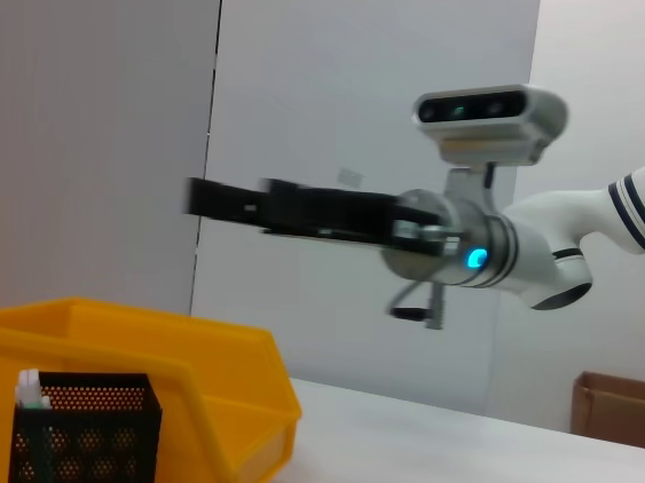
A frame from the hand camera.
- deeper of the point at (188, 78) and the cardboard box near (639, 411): The cardboard box near (639, 411).
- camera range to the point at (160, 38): 31.7 in.
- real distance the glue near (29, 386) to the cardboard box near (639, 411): 94.9 in.
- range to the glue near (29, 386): 13.6 in.
